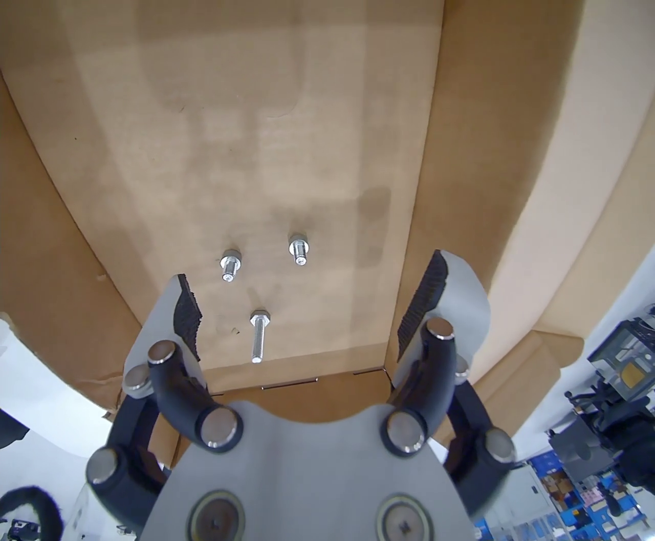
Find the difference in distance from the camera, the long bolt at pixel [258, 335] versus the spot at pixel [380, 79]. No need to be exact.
62 millimeters
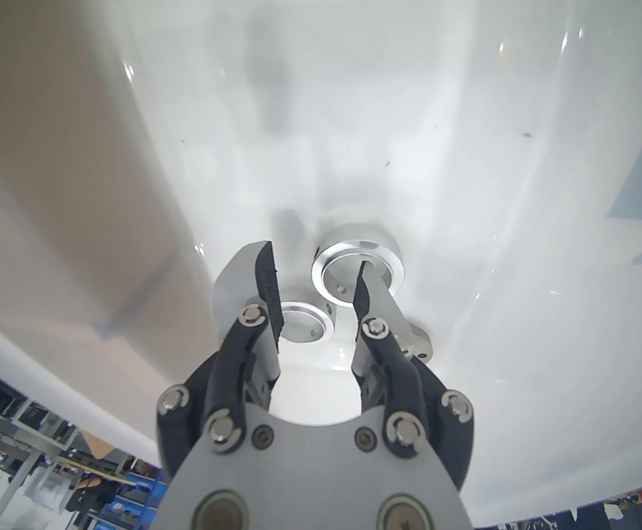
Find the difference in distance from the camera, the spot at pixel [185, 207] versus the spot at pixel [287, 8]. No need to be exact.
51 millimeters
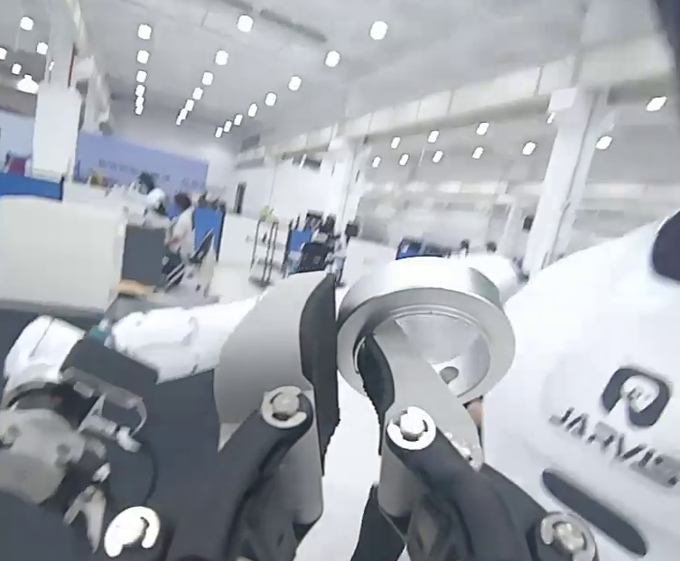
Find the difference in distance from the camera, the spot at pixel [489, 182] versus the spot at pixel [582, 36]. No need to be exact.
1420 millimeters
